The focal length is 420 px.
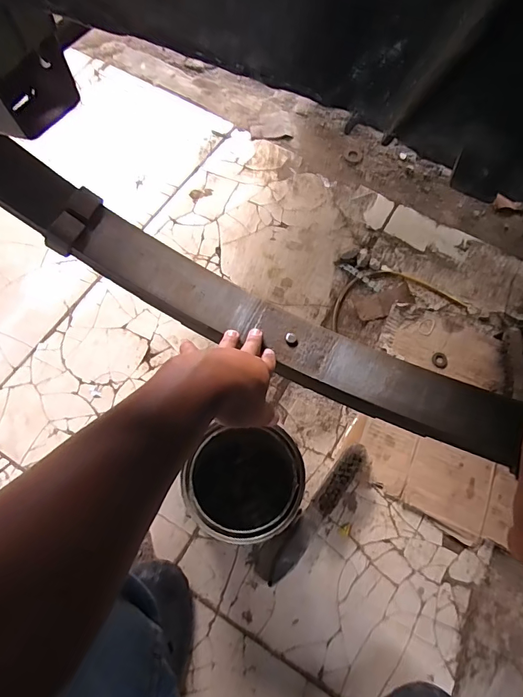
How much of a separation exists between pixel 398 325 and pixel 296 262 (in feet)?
0.740

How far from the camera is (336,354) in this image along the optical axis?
1.553ft

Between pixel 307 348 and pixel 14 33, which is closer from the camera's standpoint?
pixel 14 33

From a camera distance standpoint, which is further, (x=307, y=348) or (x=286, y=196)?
(x=286, y=196)

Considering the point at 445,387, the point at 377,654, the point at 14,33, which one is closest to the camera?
the point at 14,33

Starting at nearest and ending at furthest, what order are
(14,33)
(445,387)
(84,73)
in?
(14,33) < (445,387) < (84,73)

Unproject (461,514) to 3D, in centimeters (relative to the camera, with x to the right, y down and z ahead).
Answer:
(31.2, 26.0, 65.5)

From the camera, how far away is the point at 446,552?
636mm

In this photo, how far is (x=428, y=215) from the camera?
862 mm

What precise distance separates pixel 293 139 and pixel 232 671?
978mm

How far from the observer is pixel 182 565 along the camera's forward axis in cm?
60.0

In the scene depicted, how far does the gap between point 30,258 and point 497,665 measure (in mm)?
993

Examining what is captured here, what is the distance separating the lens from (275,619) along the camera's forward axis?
57.7cm

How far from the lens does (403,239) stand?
0.841 meters

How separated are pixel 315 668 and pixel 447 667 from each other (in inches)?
7.22

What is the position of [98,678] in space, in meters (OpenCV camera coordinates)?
(-0.091, 0.185, 0.235)

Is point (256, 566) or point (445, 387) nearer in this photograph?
point (445, 387)

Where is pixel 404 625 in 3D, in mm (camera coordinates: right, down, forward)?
(201, 390, 590)

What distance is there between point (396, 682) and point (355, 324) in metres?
0.533

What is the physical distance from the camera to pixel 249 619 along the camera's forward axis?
577 millimetres

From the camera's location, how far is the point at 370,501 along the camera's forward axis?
2.142ft

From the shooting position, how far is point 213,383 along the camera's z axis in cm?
29.1

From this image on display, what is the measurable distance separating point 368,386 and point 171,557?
0.391m
